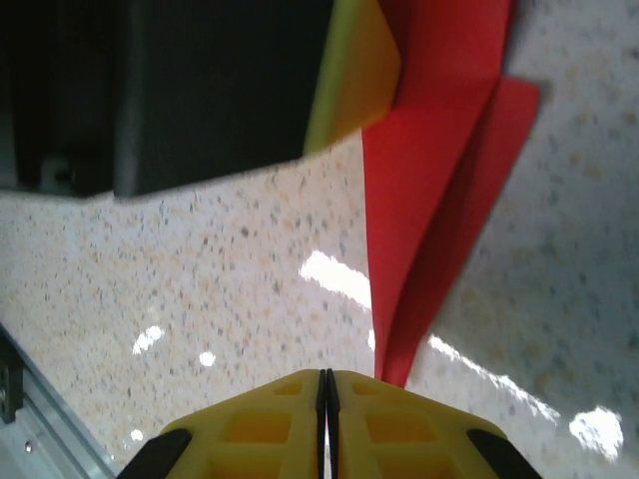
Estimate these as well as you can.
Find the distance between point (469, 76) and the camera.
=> About 9.3 centimeters
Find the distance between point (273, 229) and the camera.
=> About 13.8 centimeters
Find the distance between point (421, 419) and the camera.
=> About 6.7 centimeters
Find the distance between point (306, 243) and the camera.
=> About 13.1 centimeters
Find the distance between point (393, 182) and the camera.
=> About 10.7 centimeters
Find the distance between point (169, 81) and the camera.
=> About 6.4 centimeters
